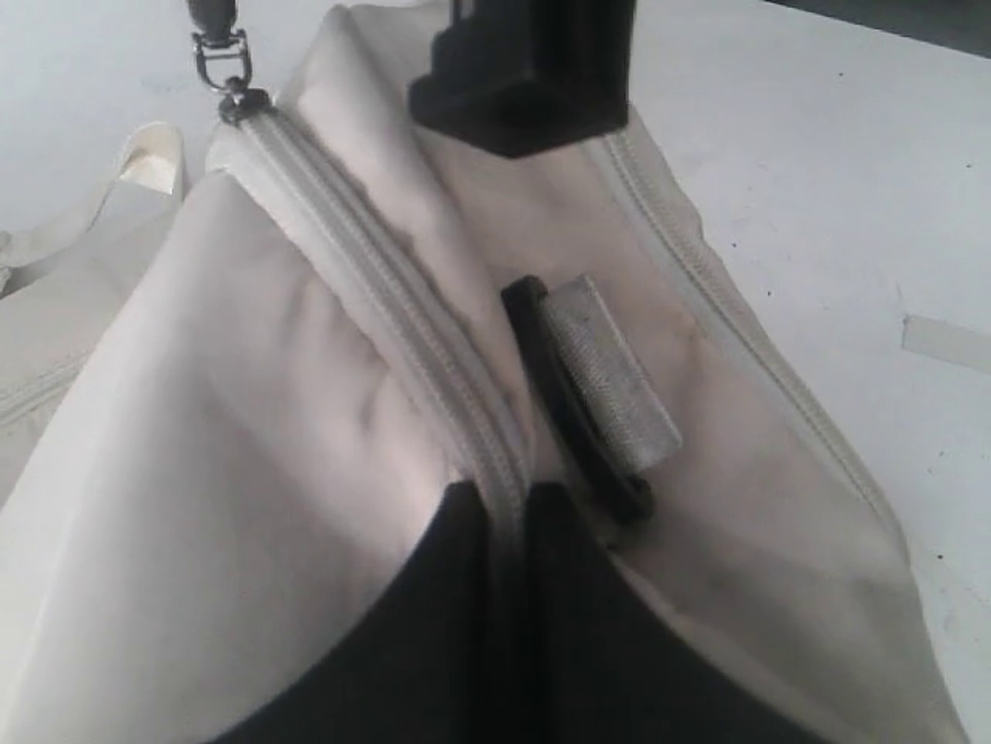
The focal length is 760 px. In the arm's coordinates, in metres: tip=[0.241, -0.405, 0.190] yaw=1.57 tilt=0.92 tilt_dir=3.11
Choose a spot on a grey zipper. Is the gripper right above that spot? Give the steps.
Grey zipper: at (372, 295)
Spot straight below the gripper: (475, 696)
Offset right in the image ~ -0.023 m
Offset up in the image ~ 0.038 m
Image right, in the arm's axes = (cos(yaw), sin(yaw)) = (cos(1.57), sin(1.57)) = (0.001, 1.000)
Image up, in the arm's axes = (-sin(yaw), cos(yaw)) = (-1.000, 0.001)
Move = offset right * image right + offset up * image up = -0.023 * (0.001, 1.000) + 0.038 * (-1.000, 0.001) = (-0.038, -0.023) m
New position = tip + move = (0.241, -0.405) + (-0.038, -0.023) = (0.203, -0.428) m
Distance to move = sqrt((-0.038)**2 + (-0.023)**2) = 0.044 m
Lined up (within 0.02 m)? 0.044 >= 0.02, so no
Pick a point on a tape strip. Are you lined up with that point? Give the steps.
Tape strip: at (943, 343)
Spot straight below the gripper: (475, 696)
Offset right in the image ~ 0.208 m
Offset up in the image ~ 0.146 m
Image right, in the arm's axes = (cos(yaw), sin(yaw)) = (cos(1.57), sin(1.57)) = (0.001, 1.000)
Image up, in the arm's axes = (-sin(yaw), cos(yaw)) = (-1.000, 0.001)
Move = offset right * image right + offset up * image up = 0.208 * (0.001, 1.000) + 0.146 * (-1.000, 0.001) = (-0.146, 0.208) m
New position = tip + move = (0.241, -0.405) + (-0.146, 0.208) = (0.095, -0.197) m
Distance to move = sqrt((-0.146)**2 + 0.208**2) = 0.254 m
Lined up (within 0.02 m)? 0.254 >= 0.02, so no
